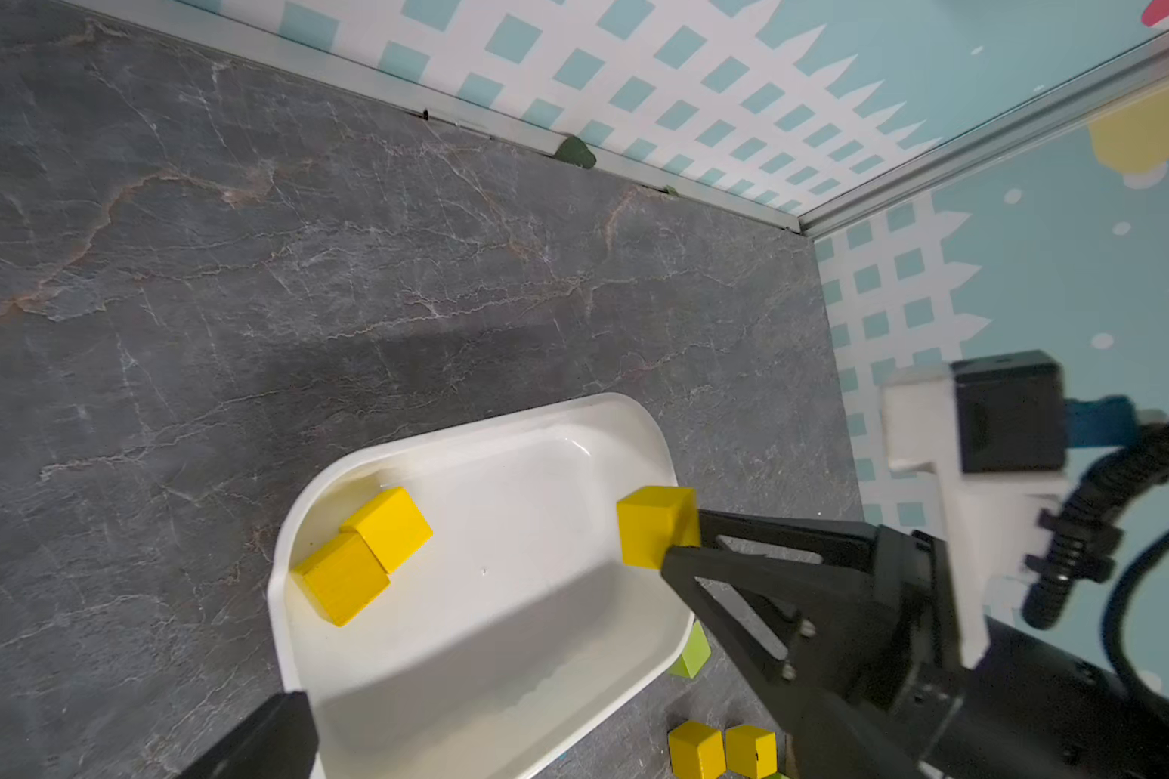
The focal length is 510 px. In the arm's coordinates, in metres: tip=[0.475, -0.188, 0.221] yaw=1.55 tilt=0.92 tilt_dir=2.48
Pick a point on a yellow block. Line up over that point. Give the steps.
Yellow block: pixel (389, 521)
Going straight down, the gripper lands at: (300, 626)
Error right in the picture ~ 0.030 m
Error up in the picture ~ 0.047 m
Picture right, in the arm's axes = (cos(yaw), sin(yaw)) = (cos(1.55), sin(1.55)) = (0.021, 1.000)
Picture up, in the arm's axes = (-sin(yaw), cos(yaw)) = (-1.000, 0.021)
Move = error right * picture right + error up * picture up = 0.030 * (0.021, 1.000) + 0.047 * (-1.000, 0.021) = (-0.046, 0.031) m
Goal = tip + move = (0.475, -0.188) + (-0.046, 0.031) = (0.429, -0.157) m
Distance to move = sqrt((-0.046)**2 + 0.031**2) = 0.055 m
Lined up to begin with (within 0.02 m)? 0.055 >= 0.02, so no
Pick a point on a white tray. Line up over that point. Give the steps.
White tray: pixel (510, 638)
Going straight down, the gripper lands at: (300, 626)
Error right in the picture ~ 0.124 m
Error up in the picture ~ -0.015 m
Picture right, in the arm's axes = (cos(yaw), sin(yaw)) = (cos(1.55), sin(1.55)) = (0.021, 1.000)
Picture up, in the arm's axes = (-sin(yaw), cos(yaw)) = (-1.000, 0.021)
Move = error right * picture right + error up * picture up = 0.124 * (0.021, 1.000) + (-0.015) * (-1.000, 0.021) = (0.018, 0.124) m
Goal = tip + move = (0.475, -0.188) + (0.018, 0.124) = (0.493, -0.064) m
Distance to move = sqrt(0.018**2 + 0.124**2) = 0.125 m
Lined up to begin with (within 0.02 m)? 0.125 >= 0.02, so no
